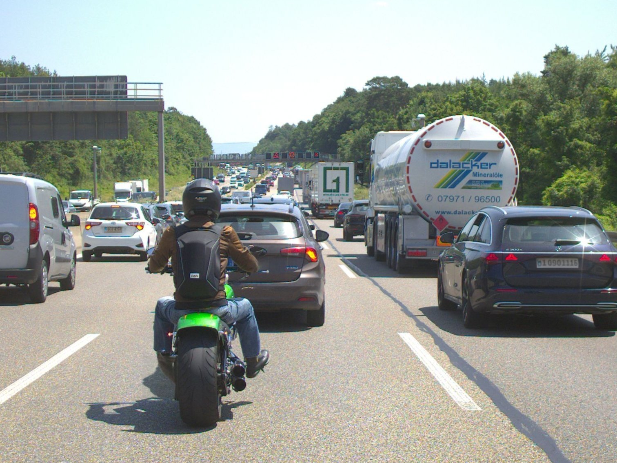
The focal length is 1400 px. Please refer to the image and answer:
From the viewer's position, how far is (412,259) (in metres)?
29.7

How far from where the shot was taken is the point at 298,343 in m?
14.9

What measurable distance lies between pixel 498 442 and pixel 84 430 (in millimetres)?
2711

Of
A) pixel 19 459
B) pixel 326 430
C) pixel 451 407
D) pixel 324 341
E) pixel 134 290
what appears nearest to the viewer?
pixel 19 459

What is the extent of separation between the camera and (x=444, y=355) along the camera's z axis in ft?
45.8

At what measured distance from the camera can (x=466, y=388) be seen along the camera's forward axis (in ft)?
37.7

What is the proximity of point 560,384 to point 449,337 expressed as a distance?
4268mm

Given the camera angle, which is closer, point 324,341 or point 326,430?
point 326,430

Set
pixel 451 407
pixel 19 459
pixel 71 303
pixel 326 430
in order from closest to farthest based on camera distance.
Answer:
pixel 19 459 < pixel 326 430 < pixel 451 407 < pixel 71 303

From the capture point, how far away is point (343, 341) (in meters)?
15.3

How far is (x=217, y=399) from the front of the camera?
900cm

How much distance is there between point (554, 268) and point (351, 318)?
3509 mm

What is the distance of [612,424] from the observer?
9698mm

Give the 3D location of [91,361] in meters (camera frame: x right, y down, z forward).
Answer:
(-2.04, 1.21, 13.12)

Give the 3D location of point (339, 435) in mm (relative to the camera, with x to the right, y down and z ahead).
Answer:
(205, 1333, 9202)

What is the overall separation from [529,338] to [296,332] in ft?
8.71

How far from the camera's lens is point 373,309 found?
64.6 ft

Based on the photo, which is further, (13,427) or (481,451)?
(13,427)

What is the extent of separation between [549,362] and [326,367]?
2228mm

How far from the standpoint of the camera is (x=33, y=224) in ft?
64.9

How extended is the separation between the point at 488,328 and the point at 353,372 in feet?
13.6

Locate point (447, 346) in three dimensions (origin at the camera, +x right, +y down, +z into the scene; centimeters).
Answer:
(146, 120, 1478)

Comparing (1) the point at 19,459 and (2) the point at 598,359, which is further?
(2) the point at 598,359
